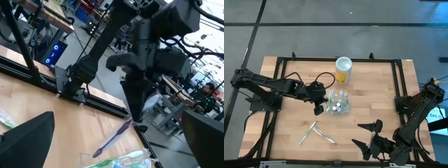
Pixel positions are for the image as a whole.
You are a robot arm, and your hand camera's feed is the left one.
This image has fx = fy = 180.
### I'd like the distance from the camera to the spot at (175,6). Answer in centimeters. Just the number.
30.0

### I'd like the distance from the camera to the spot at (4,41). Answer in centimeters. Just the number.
215.8

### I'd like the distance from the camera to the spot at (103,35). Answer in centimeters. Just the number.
61.1

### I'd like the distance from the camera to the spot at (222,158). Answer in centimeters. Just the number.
7.7

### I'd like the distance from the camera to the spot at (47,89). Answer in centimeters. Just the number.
64.1

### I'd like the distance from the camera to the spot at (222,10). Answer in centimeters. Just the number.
446.1

